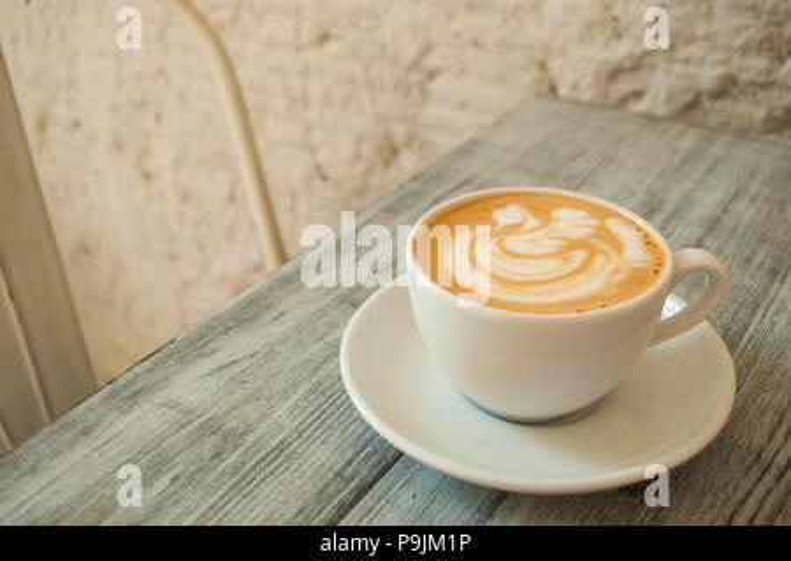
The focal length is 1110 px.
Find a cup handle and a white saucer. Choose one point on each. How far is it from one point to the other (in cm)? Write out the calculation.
Cup handle: pixel (700, 301), depth: about 45.0 cm
White saucer: pixel (521, 451), depth: about 42.6 cm
Offset in the image plane: about 9.4 cm
Depth offset = 45.0 - 42.6 = 2.4 cm
Distance = sqrt(offset in the image plane^2 + depth offset^2) = sqrt(9.4^2 + 2.4^2) = 9.7 cm
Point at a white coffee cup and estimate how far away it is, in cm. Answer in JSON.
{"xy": [551, 342], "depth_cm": 41.0}
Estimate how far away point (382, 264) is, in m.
0.56
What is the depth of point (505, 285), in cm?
43.6
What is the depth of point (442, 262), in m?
0.45
